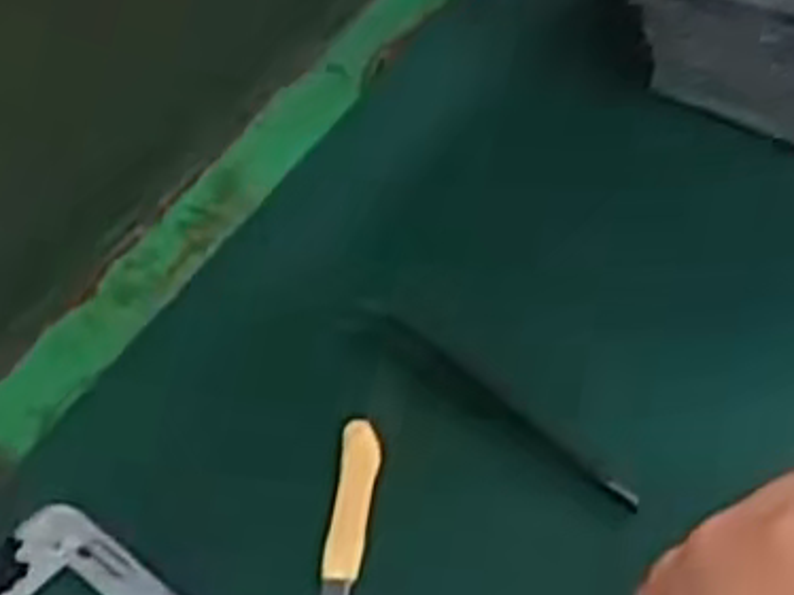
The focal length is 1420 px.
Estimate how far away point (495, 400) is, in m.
0.482
